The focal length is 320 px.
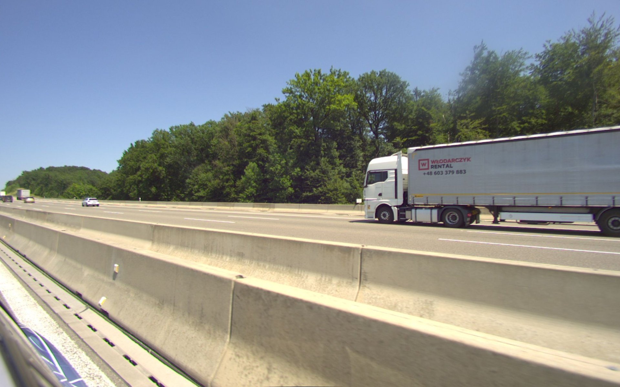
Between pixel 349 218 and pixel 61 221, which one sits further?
pixel 349 218

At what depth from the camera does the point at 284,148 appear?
200 feet

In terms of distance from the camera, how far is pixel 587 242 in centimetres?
1073

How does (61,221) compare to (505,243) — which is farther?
(61,221)

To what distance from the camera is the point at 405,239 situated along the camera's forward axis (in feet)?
37.5

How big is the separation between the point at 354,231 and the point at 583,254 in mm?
7935

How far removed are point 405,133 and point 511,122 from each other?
23285 millimetres

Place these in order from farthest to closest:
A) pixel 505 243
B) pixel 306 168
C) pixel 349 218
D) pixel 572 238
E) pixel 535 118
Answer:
pixel 535 118, pixel 306 168, pixel 349 218, pixel 572 238, pixel 505 243

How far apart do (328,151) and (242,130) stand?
20548 millimetres

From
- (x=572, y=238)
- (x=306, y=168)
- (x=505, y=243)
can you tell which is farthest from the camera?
(x=306, y=168)

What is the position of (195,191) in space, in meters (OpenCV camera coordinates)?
(-26.27, -0.31, 76.99)

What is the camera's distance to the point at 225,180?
6882cm

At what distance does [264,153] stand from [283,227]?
5461 centimetres

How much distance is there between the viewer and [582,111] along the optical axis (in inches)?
2234

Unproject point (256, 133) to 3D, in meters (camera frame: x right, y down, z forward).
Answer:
(-10.42, -12.11, 68.62)

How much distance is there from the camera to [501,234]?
43.4 feet

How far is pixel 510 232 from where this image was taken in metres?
13.6

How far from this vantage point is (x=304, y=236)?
12.2 m

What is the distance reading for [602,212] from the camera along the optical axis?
12.4 meters

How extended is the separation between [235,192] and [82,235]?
58.9 m

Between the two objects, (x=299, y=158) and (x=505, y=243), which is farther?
(x=299, y=158)

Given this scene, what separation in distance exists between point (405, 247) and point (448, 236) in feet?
12.8

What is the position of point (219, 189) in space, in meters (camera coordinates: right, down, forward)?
(-19.14, -0.73, 71.63)
